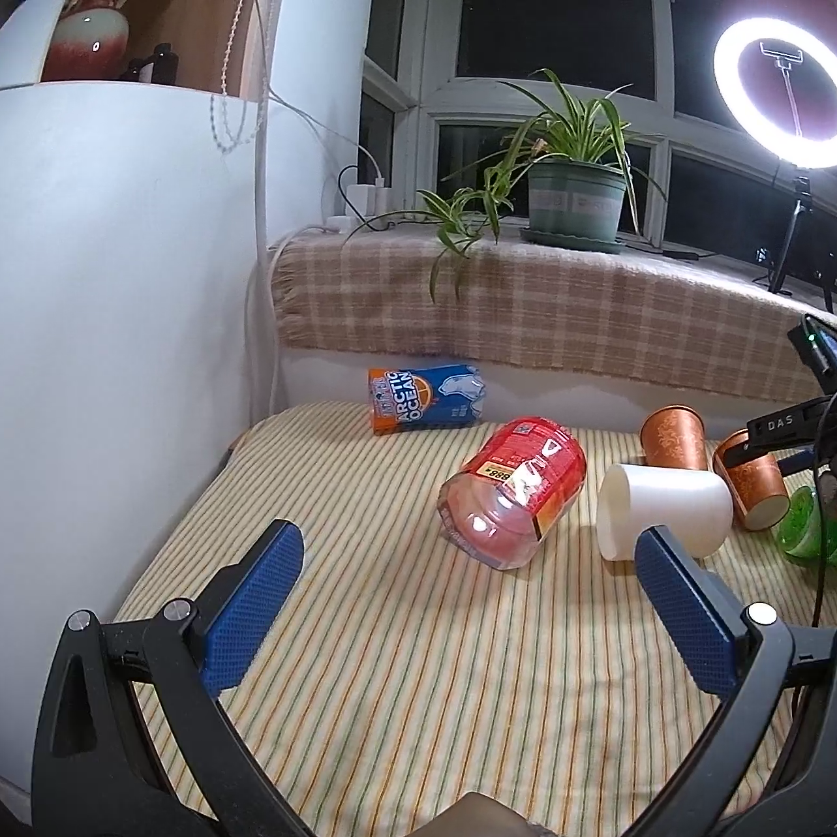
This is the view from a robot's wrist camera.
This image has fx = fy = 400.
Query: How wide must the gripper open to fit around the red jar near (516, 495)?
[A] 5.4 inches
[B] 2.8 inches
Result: B
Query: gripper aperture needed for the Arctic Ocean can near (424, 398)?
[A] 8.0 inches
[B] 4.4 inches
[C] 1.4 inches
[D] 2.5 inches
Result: D
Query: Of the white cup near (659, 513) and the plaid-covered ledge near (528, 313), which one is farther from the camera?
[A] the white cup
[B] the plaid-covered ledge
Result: B
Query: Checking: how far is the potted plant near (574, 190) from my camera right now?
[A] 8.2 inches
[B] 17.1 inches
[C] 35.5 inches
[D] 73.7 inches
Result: B
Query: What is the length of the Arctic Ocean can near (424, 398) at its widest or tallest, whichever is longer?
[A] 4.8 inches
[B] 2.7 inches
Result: A
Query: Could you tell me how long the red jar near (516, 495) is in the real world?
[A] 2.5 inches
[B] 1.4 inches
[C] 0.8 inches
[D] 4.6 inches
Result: D
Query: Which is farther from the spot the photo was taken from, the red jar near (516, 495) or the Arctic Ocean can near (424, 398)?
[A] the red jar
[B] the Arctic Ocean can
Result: B
